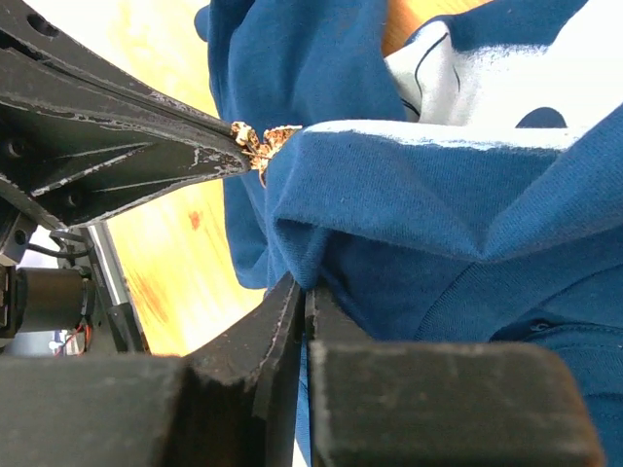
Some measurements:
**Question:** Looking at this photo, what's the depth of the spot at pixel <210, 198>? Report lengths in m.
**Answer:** 0.321

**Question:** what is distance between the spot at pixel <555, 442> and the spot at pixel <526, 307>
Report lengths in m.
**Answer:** 0.113

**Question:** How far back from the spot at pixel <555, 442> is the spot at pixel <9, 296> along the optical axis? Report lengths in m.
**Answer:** 0.340

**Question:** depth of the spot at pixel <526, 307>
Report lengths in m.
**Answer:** 0.130

